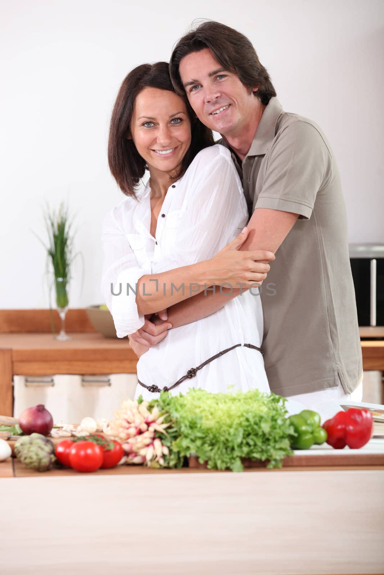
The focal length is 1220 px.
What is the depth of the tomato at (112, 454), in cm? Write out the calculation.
Endpoints: (112, 440), (112, 468)
Actual size ≈ 5.4 cm
Size in the image = 468 − 440 = 28 px
Distance = focal length × actual size ÷ size in the image = 1220 × 5.4 ÷ 28 = 235.3 cm
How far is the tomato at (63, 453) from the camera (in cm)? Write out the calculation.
Endpoints: (68, 439), (64, 466)
Actual size ≈ 5.4 cm
Size in the image = √((68 − 64)² + (466 − 439)²) = 27 px
Distance = focal length × actual size ÷ size in the image = 1220 × 5.4 ÷ 27 = 244.0 cm
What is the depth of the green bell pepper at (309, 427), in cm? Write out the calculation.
Endpoints: (307, 410), (307, 449)
Actual size ≈ 7.8 cm
Size in the image = 449 − 410 = 39 px
Distance = focal length × actual size ÷ size in the image = 1220 × 7.8 ÷ 39 = 244.0 cm
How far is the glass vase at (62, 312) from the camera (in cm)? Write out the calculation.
Endpoints: (61, 276), (63, 340)
Actual size ≈ 20.8 cm
Size in the image = √((63 − 61)² + (340 − 276)²) = 64 px
Distance = focal length × actual size ÷ size in the image = 1220 × 20.8 ÷ 64 = 396.5 cm
